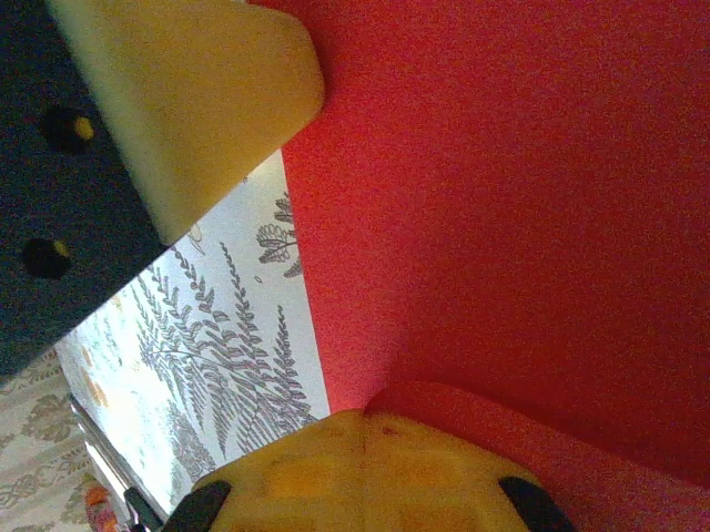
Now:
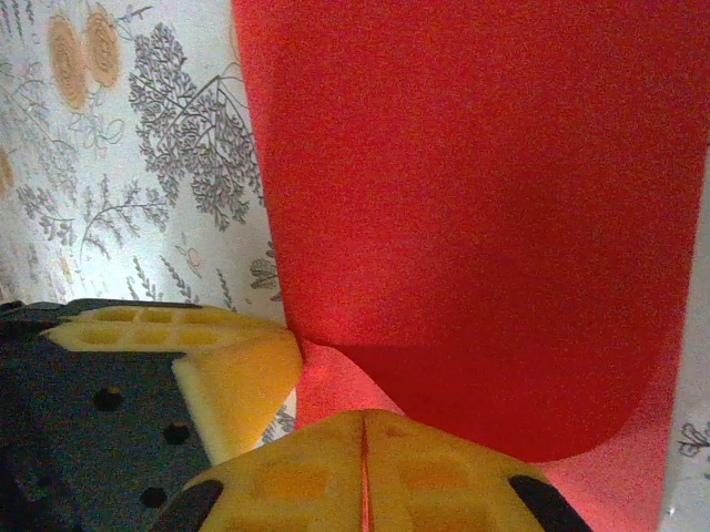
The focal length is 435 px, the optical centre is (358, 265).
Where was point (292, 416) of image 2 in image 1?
[318, 418]
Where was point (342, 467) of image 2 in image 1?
on the gripper
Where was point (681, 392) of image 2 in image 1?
out of view
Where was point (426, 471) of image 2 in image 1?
on the gripper
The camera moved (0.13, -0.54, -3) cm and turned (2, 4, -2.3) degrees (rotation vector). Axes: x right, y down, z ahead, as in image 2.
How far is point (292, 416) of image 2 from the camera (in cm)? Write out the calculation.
In image 1: (318, 418)
Lens distortion: small
Without the rotation = (318, 418) rotated by (-2, -4, 2.3) degrees = (280, 434)
Disparity in y = 434 - 416 = 18 px
Pixels from centre = 434 - 265 = 169 px
Depth = (focal length * move down - pixels from centre * move ahead) / disparity = (435 * (-0.54) - 169 * (-3)) / 18 = (-234.9 - (-507)) / 18 = 272.1 / 18 = 15.1 cm
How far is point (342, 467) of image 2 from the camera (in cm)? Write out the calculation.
In image 1: it moves with the camera, so can't triangulate
Depth by eye: about 6.7 cm
